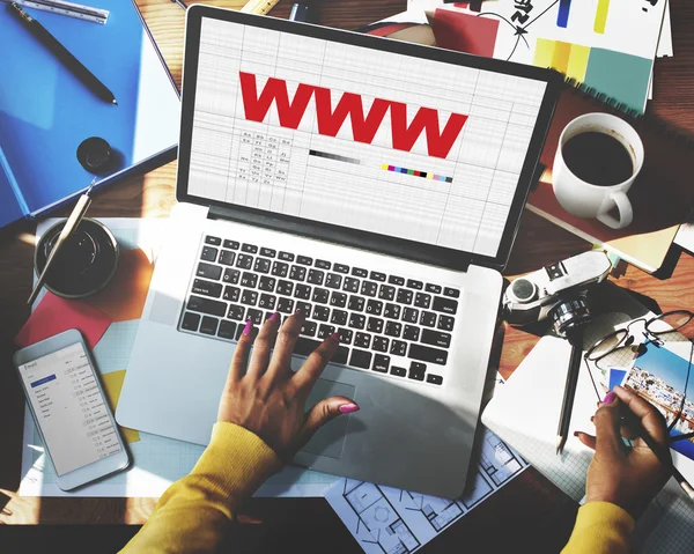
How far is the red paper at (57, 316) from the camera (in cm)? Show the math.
Opposite edges: (25, 321), (111, 321)
Physical size across the line of sight ≈ 13.4 cm
Size in pixels = 111 - 25 = 86 px
Focal length ≈ 610 px
Depth = focal length × physical size / size in pixels = 610 × 13.4 / 86 = 95.0 cm
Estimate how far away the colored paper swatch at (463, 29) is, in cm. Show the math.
Opposite edges: (428, 21), (497, 35)
Physical size across the line of sight ≈ 11.0 cm
Size in pixels = √((497 - 428)² + (35 - 21)²) = 70 px
Depth = focal length × physical size / size in pixels = 610 × 11.0 / 70 = 95.9 cm
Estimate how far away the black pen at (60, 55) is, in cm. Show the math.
Opposite edges: (8, 2), (116, 105)
Physical size across the line of sight ≈ 23.9 cm
Size in pixels = √((116 - 8)² + (105 - 2)²) = 149 px
Depth = focal length × physical size / size in pixels = 610 × 23.9 / 149 = 97.8 cm
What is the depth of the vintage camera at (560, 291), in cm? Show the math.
Opposite edges: (501, 313), (611, 269)
Physical size across the line of sight ≈ 16.6 cm
Size in pixels = √((611 - 501)² + (313 - 269)²) = 118 px
Depth = focal length × physical size / size in pixels = 610 × 16.6 / 118 = 85.8 cm
